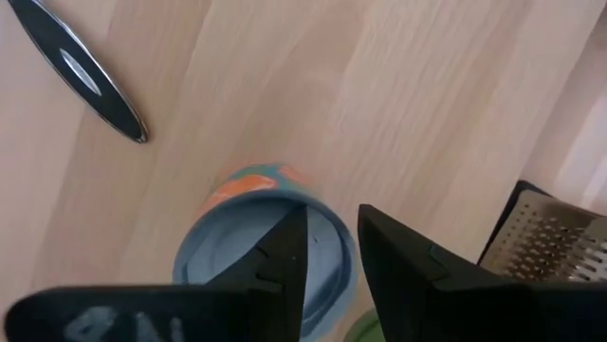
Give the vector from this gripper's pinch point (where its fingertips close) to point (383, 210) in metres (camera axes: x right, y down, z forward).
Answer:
(0.036, 0.004, 0.065)

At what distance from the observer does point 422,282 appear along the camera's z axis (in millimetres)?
60

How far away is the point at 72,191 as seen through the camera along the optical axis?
186mm

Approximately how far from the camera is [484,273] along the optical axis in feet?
0.205

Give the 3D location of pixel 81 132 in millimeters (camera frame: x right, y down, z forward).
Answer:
(-131, -23, 181)

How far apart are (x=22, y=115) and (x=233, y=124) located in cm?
12.9

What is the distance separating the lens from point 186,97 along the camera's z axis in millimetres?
146

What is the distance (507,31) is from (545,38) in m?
0.024

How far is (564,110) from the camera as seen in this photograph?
0.232 m

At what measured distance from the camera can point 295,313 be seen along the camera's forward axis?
7.6 cm

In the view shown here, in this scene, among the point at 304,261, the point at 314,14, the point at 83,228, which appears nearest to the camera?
the point at 304,261

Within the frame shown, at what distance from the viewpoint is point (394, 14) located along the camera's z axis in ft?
0.508

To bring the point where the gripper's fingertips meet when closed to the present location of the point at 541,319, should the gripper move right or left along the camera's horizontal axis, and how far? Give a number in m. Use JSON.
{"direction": "right", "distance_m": 0.017}

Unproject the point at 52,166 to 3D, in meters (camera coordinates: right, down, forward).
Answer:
(-0.149, -0.003, 0.182)

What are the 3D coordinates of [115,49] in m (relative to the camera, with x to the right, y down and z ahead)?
(-0.108, -0.070, 0.177)

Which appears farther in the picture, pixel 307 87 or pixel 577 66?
pixel 577 66

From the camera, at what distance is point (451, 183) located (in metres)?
0.178

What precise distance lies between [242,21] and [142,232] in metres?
0.114

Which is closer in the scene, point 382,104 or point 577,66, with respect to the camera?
point 382,104

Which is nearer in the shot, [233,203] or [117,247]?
[233,203]

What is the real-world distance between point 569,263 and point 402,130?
0.135 metres

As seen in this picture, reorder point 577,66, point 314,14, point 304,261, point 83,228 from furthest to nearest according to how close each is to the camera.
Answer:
point 577,66
point 83,228
point 314,14
point 304,261

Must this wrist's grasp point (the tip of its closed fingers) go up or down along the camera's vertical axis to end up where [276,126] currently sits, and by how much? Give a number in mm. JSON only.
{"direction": "up", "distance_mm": 41}

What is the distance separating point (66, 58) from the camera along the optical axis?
0.163 m

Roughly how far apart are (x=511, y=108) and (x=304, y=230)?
0.515ft

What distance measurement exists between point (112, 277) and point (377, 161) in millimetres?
185

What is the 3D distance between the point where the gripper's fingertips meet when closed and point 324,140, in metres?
0.062
